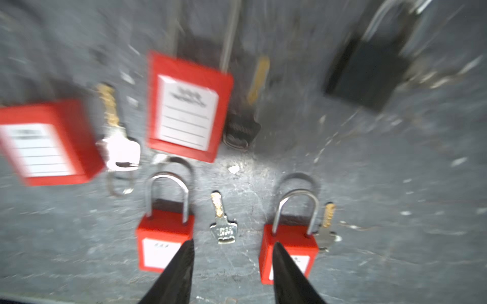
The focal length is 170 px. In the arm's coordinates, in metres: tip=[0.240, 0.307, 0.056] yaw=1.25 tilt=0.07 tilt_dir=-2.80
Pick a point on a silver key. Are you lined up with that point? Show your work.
Silver key: pixel (222, 228)
Where the gripper would land: (233, 197)
Error right in the image ~ -0.009 m
Error up in the image ~ -0.029 m
Image right, in the arm's axes = (cos(yaw), sin(yaw)) = (cos(1.25), sin(1.25)) = (0.315, 0.949)
Image up, in the arm's axes = (-sin(yaw), cos(yaw)) = (-0.949, 0.315)
Move = error right * image right + error up * image up = -0.009 * (0.315, 0.949) + (-0.029) * (-0.949, 0.315) = (0.025, -0.018) m
Target = tip + move = (0.240, 0.307) + (0.025, -0.018) = (0.265, 0.289) m
Distance to move = sqrt(0.025**2 + (-0.018)**2) = 0.031 m
Lined up (within 0.02 m)? 0.031 >= 0.02, so no
